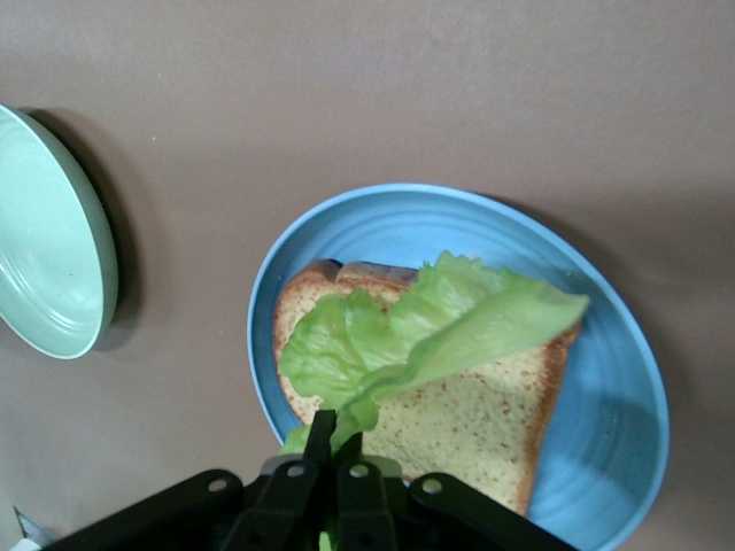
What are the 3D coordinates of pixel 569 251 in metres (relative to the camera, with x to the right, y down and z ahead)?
(0.074, -0.009, 0.165)

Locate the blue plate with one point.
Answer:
(609, 459)

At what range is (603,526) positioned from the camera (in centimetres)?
17.9

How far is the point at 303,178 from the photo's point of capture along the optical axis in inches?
8.91

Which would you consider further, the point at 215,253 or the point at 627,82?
the point at 215,253

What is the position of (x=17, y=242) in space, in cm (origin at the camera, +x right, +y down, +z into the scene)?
(-29.5, -2.9, 36.8)

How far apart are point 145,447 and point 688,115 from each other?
433 mm

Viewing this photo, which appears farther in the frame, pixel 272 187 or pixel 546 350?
pixel 272 187

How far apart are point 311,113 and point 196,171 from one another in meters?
0.09

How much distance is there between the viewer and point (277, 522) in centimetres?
9.1

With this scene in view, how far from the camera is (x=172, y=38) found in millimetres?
238

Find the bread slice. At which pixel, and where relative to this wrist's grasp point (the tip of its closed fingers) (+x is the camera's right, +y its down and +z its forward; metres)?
[482, 418], offset (0.057, -0.002, 0.018)

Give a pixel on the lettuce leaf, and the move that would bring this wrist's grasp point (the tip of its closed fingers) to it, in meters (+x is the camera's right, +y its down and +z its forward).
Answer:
(425,328), offset (0.033, -0.039, 0.012)

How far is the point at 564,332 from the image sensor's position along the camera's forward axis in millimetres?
164

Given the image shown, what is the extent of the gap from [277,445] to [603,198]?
9.74 inches

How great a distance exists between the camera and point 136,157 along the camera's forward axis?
27.9cm

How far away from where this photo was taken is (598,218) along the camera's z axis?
170mm

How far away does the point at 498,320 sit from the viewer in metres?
0.16

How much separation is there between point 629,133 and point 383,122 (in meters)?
0.10

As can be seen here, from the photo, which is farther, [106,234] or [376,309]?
[106,234]
